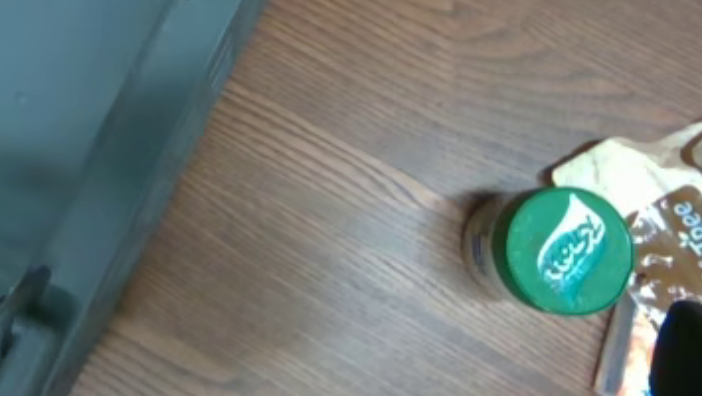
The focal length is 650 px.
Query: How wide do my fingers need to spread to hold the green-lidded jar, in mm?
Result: about 61 mm
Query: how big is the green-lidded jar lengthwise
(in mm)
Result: about 91 mm
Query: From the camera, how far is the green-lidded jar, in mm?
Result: about 324 mm
